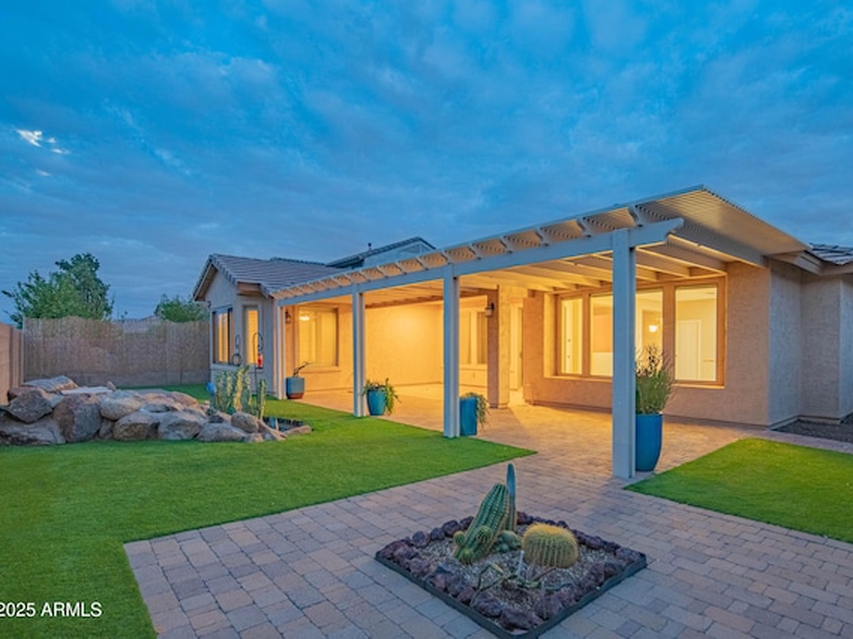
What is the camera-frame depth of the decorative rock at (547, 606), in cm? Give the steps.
Edges: (534, 607), (564, 607)
True size across the view ~ 16.1 cm
Apparent size = 564 - 534 = 30 px
Focal length ~ 460 px
Distance = focal length * true size / apparent size = 460 * 16.1 / 30 = 246.9 cm
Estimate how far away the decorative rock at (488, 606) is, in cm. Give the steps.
Edges: (471, 602), (502, 610)
True size across the view ~ 17.5 cm
Apparent size = sqrt((502 - 471)**2 + (610 - 602)**2) = 32 px
Distance = focal length * true size / apparent size = 460 * 17.5 / 32 = 251.6 cm
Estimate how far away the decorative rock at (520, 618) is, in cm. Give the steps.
Edges: (500, 614), (541, 623)
True size across the view ~ 21.4 cm
Apparent size = sqrt((541 - 500)**2 + (623 - 614)**2) = 42 px
Distance = focal length * true size / apparent size = 460 * 21.4 / 42 = 234.4 cm
